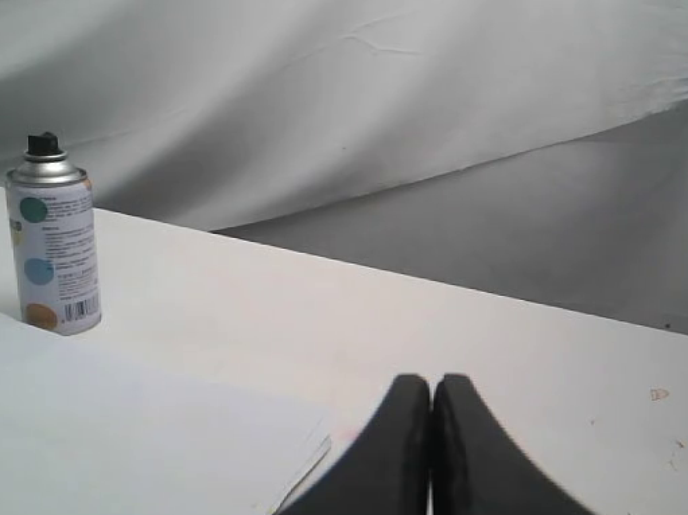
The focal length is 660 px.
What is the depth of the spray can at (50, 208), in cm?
56.2
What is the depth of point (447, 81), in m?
0.896
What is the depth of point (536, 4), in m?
0.828
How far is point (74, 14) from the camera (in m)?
0.997
